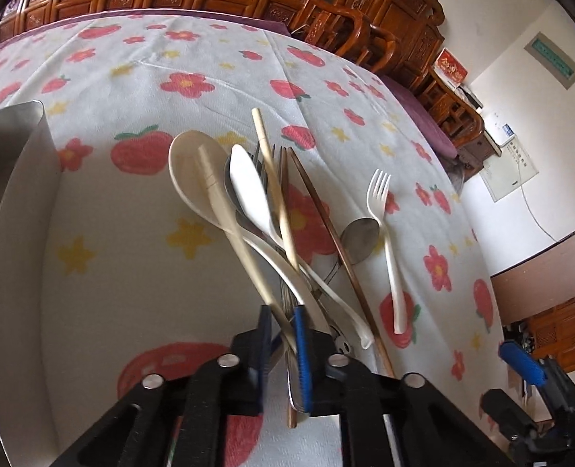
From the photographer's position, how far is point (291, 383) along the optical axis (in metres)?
0.118

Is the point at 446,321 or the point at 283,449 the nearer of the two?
the point at 283,449

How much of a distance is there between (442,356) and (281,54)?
469mm

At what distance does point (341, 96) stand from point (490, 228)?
1.600 meters

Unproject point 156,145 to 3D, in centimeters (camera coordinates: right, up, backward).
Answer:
(-9.6, 6.7, -15.7)

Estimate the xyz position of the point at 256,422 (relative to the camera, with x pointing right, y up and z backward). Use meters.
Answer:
(-0.016, -0.101, -0.104)

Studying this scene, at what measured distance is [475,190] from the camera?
1351mm

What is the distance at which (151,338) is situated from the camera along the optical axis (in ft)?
0.341

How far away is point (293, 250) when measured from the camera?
0.453 ft

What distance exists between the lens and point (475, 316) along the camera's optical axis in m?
0.242

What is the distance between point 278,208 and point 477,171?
1819mm

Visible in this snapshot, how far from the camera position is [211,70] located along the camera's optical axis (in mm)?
231

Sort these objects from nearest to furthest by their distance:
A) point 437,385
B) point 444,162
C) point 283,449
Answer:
point 283,449, point 437,385, point 444,162

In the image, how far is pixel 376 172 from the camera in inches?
10.28

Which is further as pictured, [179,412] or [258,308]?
[258,308]

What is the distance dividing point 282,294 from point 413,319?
0.128 m

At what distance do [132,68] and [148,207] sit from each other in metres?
0.196

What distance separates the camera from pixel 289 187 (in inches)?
7.50

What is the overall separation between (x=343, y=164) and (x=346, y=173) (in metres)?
0.013

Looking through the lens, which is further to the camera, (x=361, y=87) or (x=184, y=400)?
(x=361, y=87)

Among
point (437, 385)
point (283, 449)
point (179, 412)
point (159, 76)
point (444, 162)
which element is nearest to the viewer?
point (179, 412)

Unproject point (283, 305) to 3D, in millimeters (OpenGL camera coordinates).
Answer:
(-2, -41, -138)

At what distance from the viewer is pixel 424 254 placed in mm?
235
